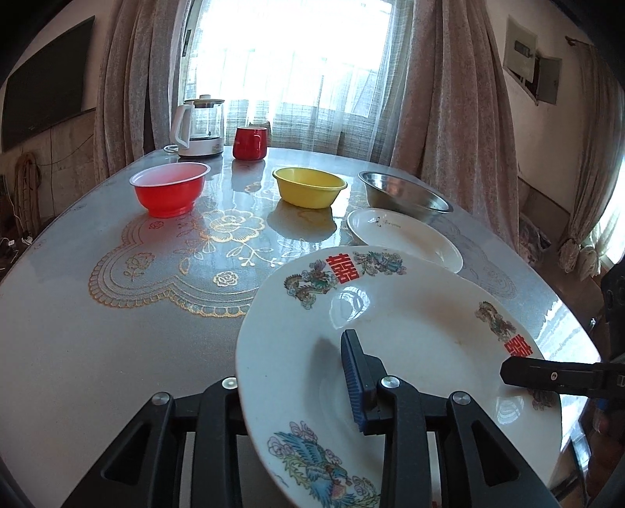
**Question:** Which is farther out, the point at (x=383, y=134) or the point at (x=334, y=192)?
**Answer:** The point at (x=383, y=134)

**Question:** I want to know how far the point at (x=153, y=128) is from the camera. Roughly is fine.
**Answer:** Roughly 707 mm

**Question:** What's nearer the camera in this picture, the point at (x=513, y=263) or the point at (x=366, y=235)?
**Answer:** The point at (x=366, y=235)

**Question:** I wonder if the point at (x=250, y=280) is further away from the camera than the point at (x=154, y=360).
**Answer:** Yep

**Question:** Measure how far the point at (x=513, y=263) and the point at (x=153, y=128) are from each other. Roughly is fine.
**Answer:** Roughly 1279 mm

**Question:** Distance between the point at (x=334, y=192) and the point at (x=366, y=235) please
Roughly is fine.
**Answer:** Roughly 80 mm

